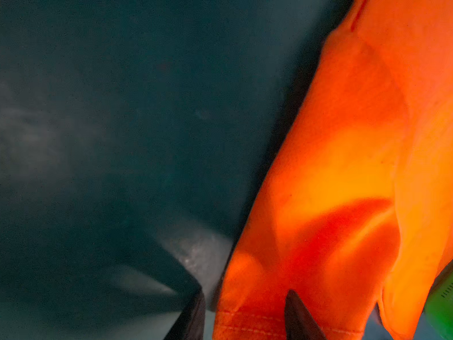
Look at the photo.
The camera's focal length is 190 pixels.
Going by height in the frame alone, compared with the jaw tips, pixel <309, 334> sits lower.
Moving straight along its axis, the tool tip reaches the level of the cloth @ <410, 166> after 63 mm.
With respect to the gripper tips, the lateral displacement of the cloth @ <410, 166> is 119 mm to the right.
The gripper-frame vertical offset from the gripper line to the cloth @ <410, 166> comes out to 38 mm up.
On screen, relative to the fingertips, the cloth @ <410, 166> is higher.
